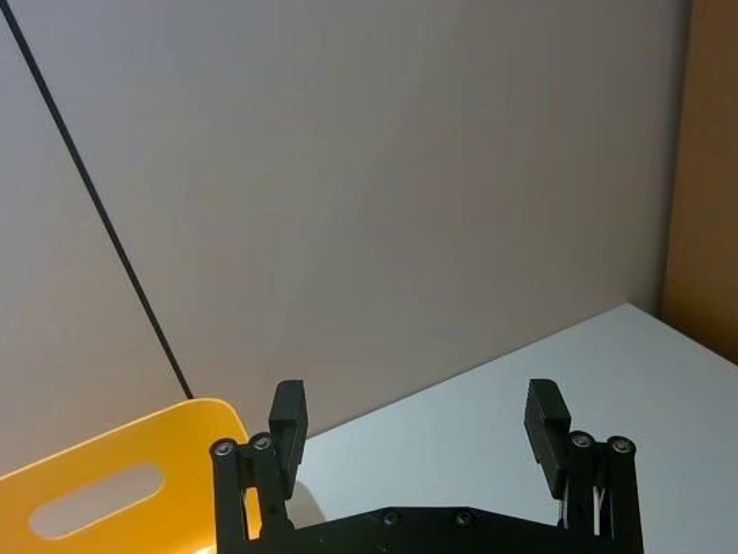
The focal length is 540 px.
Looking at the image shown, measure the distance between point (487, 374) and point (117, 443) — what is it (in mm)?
311

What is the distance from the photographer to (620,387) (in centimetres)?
44.8

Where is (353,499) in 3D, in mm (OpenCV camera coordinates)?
(-12, 168, 398)

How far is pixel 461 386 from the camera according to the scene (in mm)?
483

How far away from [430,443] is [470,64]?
29.2 centimetres

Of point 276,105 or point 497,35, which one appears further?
point 497,35

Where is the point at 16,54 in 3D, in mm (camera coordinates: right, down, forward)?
(-186, -117, 288)

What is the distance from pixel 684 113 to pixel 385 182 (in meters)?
0.271

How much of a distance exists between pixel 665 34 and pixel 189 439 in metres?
0.472

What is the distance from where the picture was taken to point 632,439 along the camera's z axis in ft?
1.315

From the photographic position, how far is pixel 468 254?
445mm

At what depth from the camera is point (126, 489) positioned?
40.1 centimetres

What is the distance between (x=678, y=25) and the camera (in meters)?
0.422

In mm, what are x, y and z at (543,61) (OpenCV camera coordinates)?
(130, -160, 395)

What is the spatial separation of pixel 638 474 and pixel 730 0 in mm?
346

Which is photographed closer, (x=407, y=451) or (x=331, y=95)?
(x=331, y=95)

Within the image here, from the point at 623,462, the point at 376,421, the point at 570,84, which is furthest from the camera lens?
the point at 376,421

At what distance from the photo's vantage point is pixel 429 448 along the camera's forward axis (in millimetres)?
426

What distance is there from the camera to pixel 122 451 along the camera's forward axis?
13.28 inches

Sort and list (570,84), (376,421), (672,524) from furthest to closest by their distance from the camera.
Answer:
(376,421), (570,84), (672,524)

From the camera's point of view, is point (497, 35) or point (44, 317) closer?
point (44, 317)

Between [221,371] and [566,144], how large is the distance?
329mm

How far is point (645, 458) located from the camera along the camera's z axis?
383 millimetres
